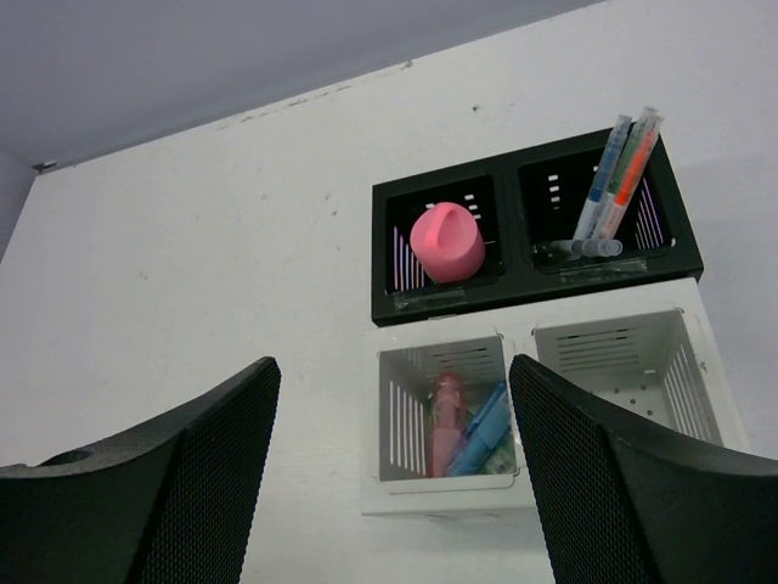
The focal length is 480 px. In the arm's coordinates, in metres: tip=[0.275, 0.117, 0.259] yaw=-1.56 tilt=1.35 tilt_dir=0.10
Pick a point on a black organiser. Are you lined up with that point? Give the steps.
Black organiser: at (525, 195)
Going straight down, the gripper lands at: (508, 454)
Gap right in the picture ≈ 0.039 m
Gap up in the picture ≈ 0.160 m
Picture right, in the arm's axes = (cos(yaw), sin(yaw)) = (cos(-1.56), sin(-1.56)) = (0.011, -1.000)
Picture up, in the arm's axes = (-sin(yaw), cos(yaw)) = (1.000, 0.011)
Move = gap right * picture right + gap up * picture up = 0.039 * (0.011, -1.000) + 0.160 * (1.000, 0.011) = (0.160, -0.037) m
Goal = tip + move = (0.275, 0.117) + (0.160, -0.037) = (0.435, 0.080) m
Distance to move = sqrt(0.160^2 + (-0.037)^2) = 0.164 m
Lined up (within 0.02 m)? 0.164 >= 0.02, so no
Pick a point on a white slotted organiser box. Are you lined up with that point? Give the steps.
White slotted organiser box: at (636, 346)
Going straight down, the gripper lands at: (508, 454)
Gap right in the picture ≈ 0.089 m
Gap up in the picture ≈ 0.052 m
Picture right, in the arm's axes = (cos(yaw), sin(yaw)) = (cos(-1.56), sin(-1.56)) = (0.011, -1.000)
Picture up, in the arm's axes = (-sin(yaw), cos(yaw)) = (1.000, 0.011)
Move = gap right * picture right + gap up * picture up = 0.089 * (0.011, -1.000) + 0.052 * (1.000, 0.011) = (0.053, -0.088) m
Goal = tip + move = (0.275, 0.117) + (0.053, -0.088) = (0.328, 0.029) m
Distance to move = sqrt(0.053^2 + (-0.088)^2) = 0.103 m
Lined up (within 0.02 m)? 0.103 >= 0.02, so no
